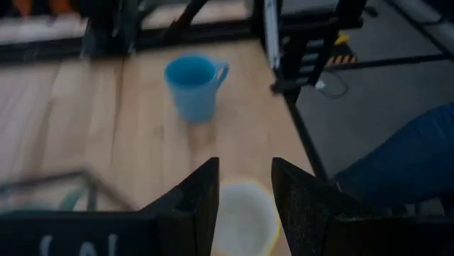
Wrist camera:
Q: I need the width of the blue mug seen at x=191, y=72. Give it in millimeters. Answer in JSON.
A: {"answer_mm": 88}
